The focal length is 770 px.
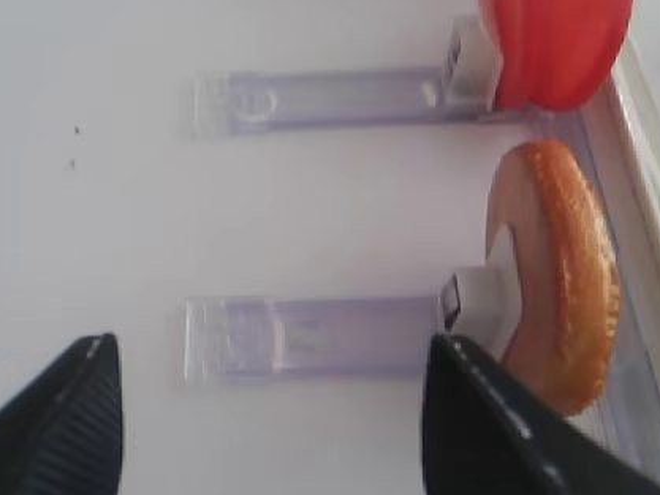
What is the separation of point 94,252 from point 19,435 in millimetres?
280

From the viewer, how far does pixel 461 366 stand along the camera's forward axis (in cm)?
10.6

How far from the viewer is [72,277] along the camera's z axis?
13.72 inches

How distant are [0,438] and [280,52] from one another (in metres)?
0.350

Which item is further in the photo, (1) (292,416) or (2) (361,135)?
(2) (361,135)

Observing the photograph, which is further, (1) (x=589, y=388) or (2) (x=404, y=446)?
(2) (x=404, y=446)

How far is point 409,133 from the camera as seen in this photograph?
386mm

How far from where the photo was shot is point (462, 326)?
30.5cm

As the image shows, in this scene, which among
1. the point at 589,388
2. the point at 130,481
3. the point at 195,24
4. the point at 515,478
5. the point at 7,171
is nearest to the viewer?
the point at 515,478

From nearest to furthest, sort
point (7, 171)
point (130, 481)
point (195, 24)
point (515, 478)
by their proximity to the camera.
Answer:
point (515, 478) < point (130, 481) < point (7, 171) < point (195, 24)

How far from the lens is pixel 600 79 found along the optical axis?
1.109 ft

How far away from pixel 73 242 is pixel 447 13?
23.2cm

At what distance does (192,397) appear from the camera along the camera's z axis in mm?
324

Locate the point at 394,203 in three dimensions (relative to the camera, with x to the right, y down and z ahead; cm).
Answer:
(3.0, -2.1, 36.7)

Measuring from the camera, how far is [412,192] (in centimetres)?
37.0

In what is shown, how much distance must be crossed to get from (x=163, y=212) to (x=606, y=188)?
0.677 ft

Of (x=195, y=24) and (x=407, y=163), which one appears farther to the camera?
(x=195, y=24)

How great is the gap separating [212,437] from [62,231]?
4.83 inches

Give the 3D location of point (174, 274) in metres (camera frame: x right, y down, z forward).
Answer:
(-0.070, 0.012, 0.349)

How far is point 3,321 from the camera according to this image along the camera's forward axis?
0.339 m

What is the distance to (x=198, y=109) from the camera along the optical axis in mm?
393

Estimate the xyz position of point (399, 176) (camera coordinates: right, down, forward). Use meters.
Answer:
(0.033, -0.034, 0.374)

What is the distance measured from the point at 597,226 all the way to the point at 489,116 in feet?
0.497
